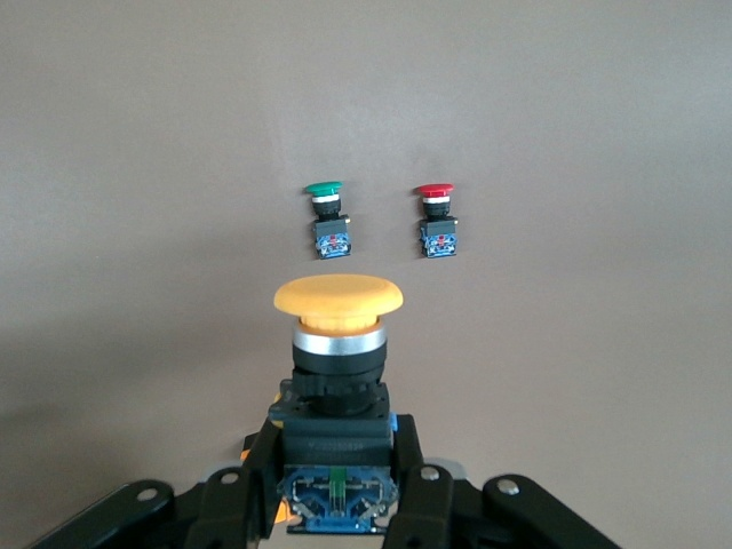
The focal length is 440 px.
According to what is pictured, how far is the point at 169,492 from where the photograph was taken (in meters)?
0.109

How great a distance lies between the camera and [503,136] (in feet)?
1.628

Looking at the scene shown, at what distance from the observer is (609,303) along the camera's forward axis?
22.08 inches

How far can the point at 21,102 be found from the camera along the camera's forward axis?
419 millimetres

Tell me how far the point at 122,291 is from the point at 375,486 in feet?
1.398

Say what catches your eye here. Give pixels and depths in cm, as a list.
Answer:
- yellow button [339, 299]: 13.6 cm

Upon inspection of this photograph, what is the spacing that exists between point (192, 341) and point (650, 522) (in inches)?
27.34

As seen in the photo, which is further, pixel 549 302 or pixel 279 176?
pixel 549 302

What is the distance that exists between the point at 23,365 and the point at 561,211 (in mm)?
625

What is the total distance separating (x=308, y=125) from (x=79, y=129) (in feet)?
0.734

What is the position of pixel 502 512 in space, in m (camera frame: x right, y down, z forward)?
(0.031, 0.054, 0.100)

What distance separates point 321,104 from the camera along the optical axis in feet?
1.510

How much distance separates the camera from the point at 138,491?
0.107 m

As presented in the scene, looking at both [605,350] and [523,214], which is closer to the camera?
[523,214]

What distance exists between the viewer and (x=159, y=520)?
0.104 meters

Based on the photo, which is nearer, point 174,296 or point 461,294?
point 174,296

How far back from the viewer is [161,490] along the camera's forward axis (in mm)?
110

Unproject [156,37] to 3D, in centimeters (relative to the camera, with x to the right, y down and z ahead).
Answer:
(-20.6, -23.2, 42.4)
